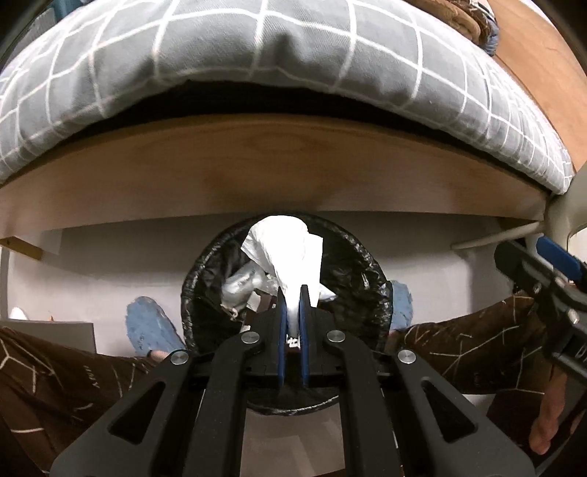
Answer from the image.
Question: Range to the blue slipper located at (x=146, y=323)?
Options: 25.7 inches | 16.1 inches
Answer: 16.1 inches

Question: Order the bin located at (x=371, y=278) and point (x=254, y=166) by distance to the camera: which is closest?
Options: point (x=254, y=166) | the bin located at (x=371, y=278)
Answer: point (x=254, y=166)

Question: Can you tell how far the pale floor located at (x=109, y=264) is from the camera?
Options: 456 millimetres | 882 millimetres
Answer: 456 millimetres

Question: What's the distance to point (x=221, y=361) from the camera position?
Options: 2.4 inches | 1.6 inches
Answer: 2.4 inches

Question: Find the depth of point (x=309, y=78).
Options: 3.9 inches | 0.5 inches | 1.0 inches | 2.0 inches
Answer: 3.9 inches

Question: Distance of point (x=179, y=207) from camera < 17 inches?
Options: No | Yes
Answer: Yes

